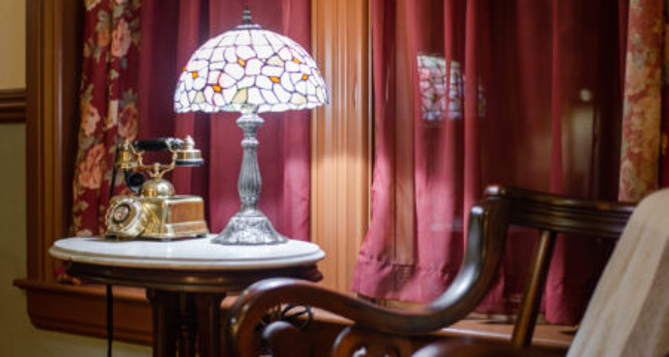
Input: In the real world, how long is the white marble tabletop at (186, 255), in m? Leave out the unit.
Output: 0.54
Input: How broad is the lamp stem at (249, 195), in m? Leave out the unit.
Output: 0.04
Input: I'm curious how long the lamp stem at (249, 195) is. Answer in m. Leave out the unit.
Output: 0.27
Input: Distance of the lamp stem at (249, 195) from the lens, in m? Leave out the unit.
Output: 2.21
Input: The lamp base at (249, 231) length, in m? Leave out the unit.
Output: 0.16
Input: Measured side to side, is the antique rotary telephone at (155, 194) larger than 0.1 m? Reply YES or NO.
Output: YES
